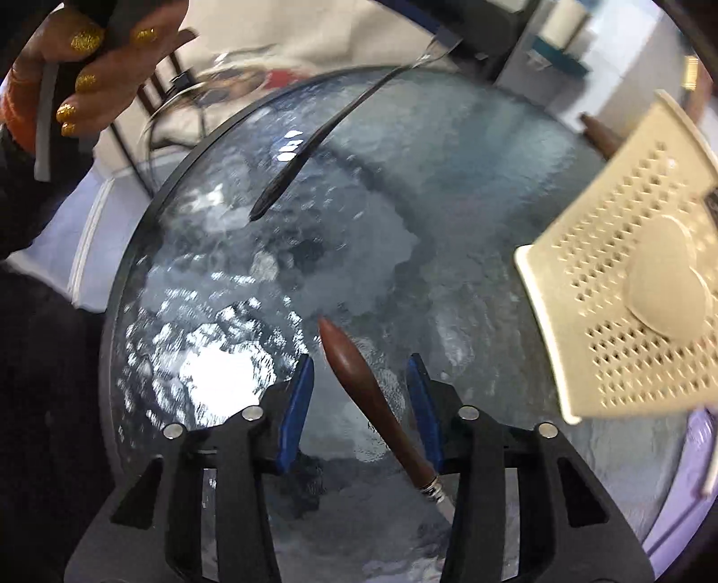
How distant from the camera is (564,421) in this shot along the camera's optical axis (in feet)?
0.436

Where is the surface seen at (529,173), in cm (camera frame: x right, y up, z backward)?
(17.3, 11.8, -22.4)

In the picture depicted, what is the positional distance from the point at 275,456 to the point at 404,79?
0.371 meters

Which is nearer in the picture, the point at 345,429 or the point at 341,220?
the point at 345,429

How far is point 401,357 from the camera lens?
5.49 inches

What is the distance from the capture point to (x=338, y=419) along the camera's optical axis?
0.123 meters

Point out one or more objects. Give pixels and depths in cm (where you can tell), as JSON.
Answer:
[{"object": "brown wooden-handled utensil", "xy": [372, 399], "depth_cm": 10.4}, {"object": "holder", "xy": [628, 287]}]

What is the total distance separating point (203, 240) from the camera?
0.148m

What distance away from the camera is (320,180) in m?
0.177

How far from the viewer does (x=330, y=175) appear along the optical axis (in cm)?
18.0

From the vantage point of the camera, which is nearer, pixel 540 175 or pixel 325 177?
pixel 325 177

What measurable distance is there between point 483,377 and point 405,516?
0.089 m

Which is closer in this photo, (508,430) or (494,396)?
(508,430)

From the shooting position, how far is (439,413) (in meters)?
0.079

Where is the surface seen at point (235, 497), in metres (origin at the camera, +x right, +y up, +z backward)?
(-0.028, -0.047, -0.044)

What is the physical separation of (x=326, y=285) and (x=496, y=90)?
41.3 centimetres

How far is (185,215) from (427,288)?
6.41 inches

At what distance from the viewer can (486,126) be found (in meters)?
0.245
